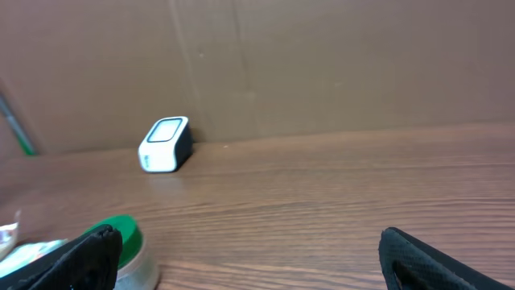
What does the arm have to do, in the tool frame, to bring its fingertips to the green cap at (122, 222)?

15.2 centimetres left, then 13.4 centimetres down, then 15.9 centimetres forward

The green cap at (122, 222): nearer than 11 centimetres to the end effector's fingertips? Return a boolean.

False

